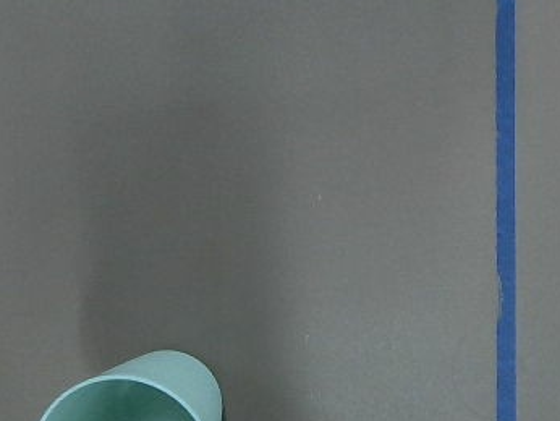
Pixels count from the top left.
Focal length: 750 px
Check: the surface at (118, 55) nearer than 20 cm to camera? Yes or no?
no
Measure the surface at (492, 392) to the surface at (118, 55), straight line. Measure in centimeters. Tell me briefly.
My estimate is 26.4 cm.
From this vantage point, how far off is the surface at (308, 88) in centimeters? Tell me briefly.
Maybe 38.7 cm.
Give me the range from the camera to the surface at (316, 245). Measure in centimeters. Tell me briefly.
It's roughly 39.2 cm from the lens.
So how far away from us is the surface at (190, 361) in this picture in centimeters? Tell me briefly.
I'd say 38.6 cm.
Roughly how far is the surface at (316, 245) from the surface at (39, 198) in the actual scene in centimeters? Tell me briefly.
Close to 14.8 cm.
